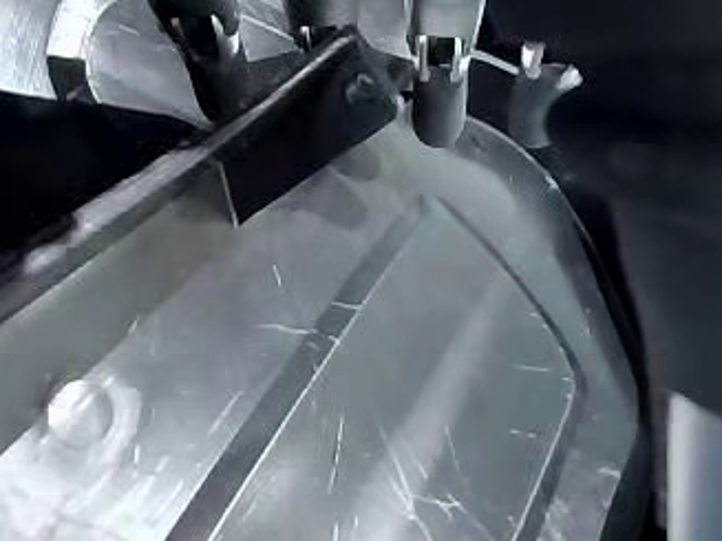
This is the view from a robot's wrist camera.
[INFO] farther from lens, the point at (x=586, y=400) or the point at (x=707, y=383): point at (x=586, y=400)
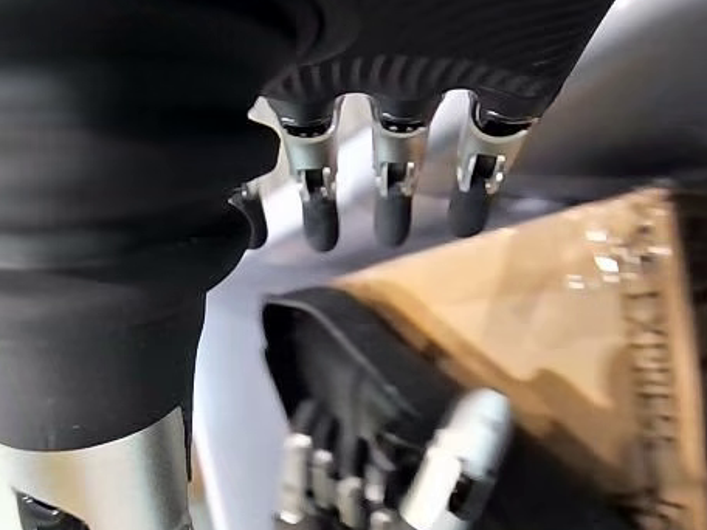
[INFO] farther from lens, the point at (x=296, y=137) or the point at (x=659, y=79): point at (x=659, y=79)
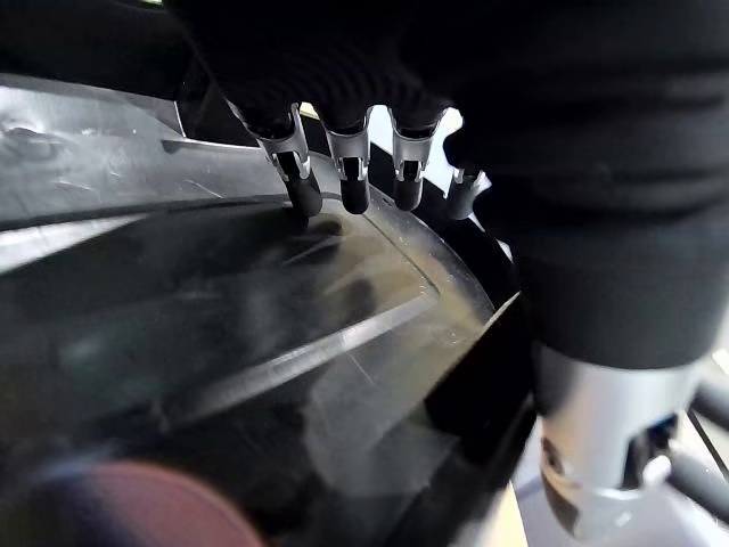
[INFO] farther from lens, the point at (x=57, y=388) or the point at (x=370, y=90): point at (x=57, y=388)
